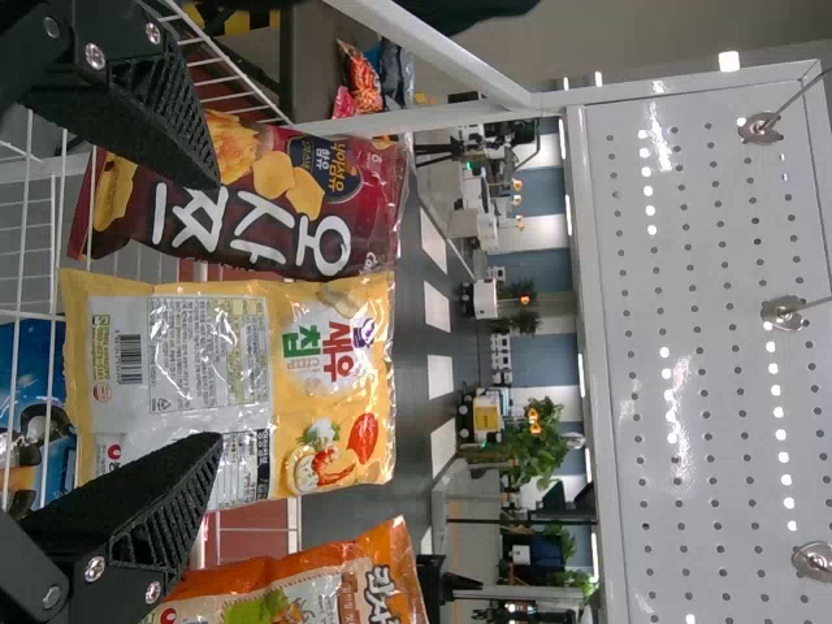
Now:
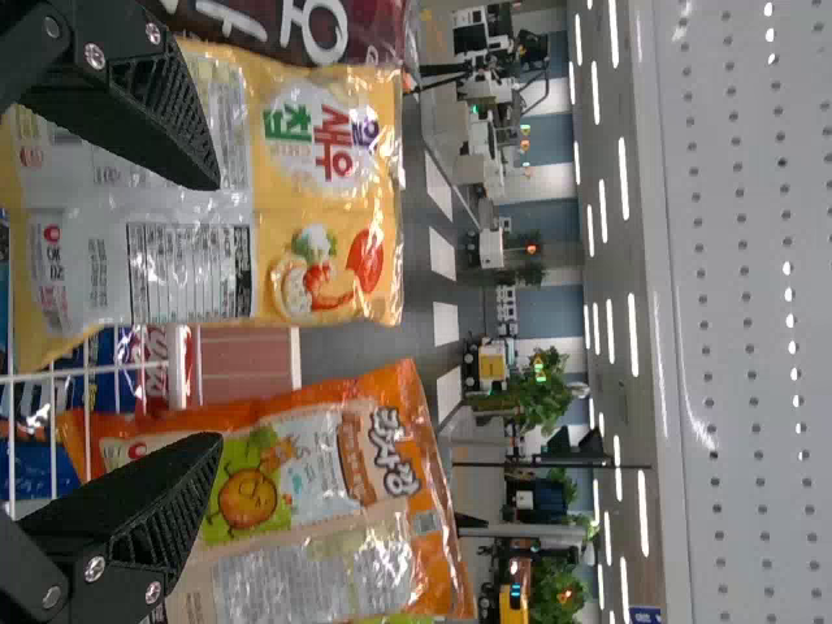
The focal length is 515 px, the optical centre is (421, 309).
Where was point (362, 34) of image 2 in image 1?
[362, 244]
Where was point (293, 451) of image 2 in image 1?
[300, 615]
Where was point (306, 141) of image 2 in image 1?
[316, 353]
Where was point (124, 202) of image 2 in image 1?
[172, 424]
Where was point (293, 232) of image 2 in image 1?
[304, 427]
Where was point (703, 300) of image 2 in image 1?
[642, 483]
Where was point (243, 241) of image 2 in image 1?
[264, 441]
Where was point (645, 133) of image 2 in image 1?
[592, 342]
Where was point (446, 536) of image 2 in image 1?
out of view
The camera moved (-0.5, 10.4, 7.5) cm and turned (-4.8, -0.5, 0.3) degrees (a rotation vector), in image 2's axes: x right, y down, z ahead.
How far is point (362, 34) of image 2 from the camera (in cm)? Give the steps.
Same point in image 1: (362, 244)
Lens distortion: small
Without the rotation = (362, 244) rotated by (4.8, 0.5, -0.3) degrees = (365, 200)
Disparity in y = 200 - 34 = 166 px
Pixels from centre = 200 - 309 = -109 px
Depth = (focal length * move down - pixels from centre * move ahead) / disparity = (515 * 10.4 - (-109) * 7.5) / 166 = (5356 - (-817.5)) / 166 = 6173.5 / 166 = 37.2 cm
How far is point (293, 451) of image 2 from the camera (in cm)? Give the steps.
Same point in image 1: (300, 615)
Lens distortion: small
Without the rotation = (300, 615) rotated by (4.8, 0.5, -0.3) degrees = (311, 559)
Disparity in y = 559 - 451 = 108 px
Pixels from centre = 559 - 309 = 250 px
Depth = (focal length * move down - pixels from centre * move ahead) / disparity = (515 * 10.4 - 250 * 7.5) / 108 = (5356 - 1875) / 108 = 3481 / 108 = 32.2 cm
